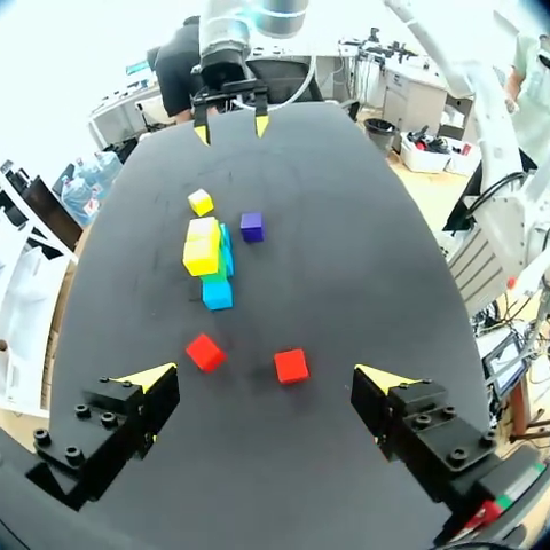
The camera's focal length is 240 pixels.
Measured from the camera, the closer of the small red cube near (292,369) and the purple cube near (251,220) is the small red cube.
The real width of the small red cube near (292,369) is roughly 3.1 cm.
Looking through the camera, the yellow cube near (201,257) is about 24.5 cm away.
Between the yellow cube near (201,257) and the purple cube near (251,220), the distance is 12.5 cm.
